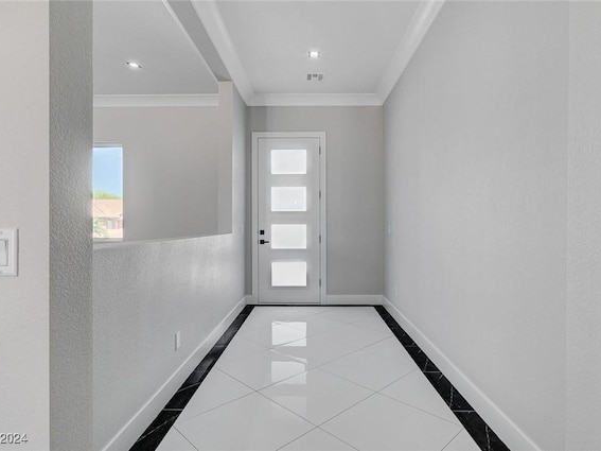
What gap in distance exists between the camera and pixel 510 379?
1.62 metres

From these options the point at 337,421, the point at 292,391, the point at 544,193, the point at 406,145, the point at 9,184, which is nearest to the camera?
the point at 9,184

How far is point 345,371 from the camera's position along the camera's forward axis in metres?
2.48

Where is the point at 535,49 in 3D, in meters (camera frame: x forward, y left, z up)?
(1.43, -1.01, 0.75)

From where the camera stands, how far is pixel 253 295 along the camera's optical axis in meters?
4.59

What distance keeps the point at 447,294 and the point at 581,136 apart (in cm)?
164

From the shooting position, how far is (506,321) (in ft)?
5.42

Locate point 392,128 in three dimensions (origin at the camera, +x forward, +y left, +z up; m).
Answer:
(3.96, -1.08, 1.13)

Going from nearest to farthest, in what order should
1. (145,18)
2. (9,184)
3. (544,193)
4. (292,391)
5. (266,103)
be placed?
1. (9,184)
2. (544,193)
3. (292,391)
4. (145,18)
5. (266,103)

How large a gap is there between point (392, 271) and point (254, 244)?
1.83m

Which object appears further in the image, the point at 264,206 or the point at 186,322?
the point at 264,206

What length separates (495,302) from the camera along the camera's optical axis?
1.75 meters

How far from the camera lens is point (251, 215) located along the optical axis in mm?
4559

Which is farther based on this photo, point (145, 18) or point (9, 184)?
point (145, 18)

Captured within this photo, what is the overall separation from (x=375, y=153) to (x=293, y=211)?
135 centimetres

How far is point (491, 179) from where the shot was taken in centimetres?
180

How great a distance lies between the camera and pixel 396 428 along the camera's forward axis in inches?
70.2

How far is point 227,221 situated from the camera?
3.74 metres

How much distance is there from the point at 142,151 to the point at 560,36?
4665mm

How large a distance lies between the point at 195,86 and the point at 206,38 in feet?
5.23

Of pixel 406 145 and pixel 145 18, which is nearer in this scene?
pixel 145 18

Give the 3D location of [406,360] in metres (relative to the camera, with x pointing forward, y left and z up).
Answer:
(2.70, -0.85, -1.08)

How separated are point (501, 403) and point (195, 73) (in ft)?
13.5
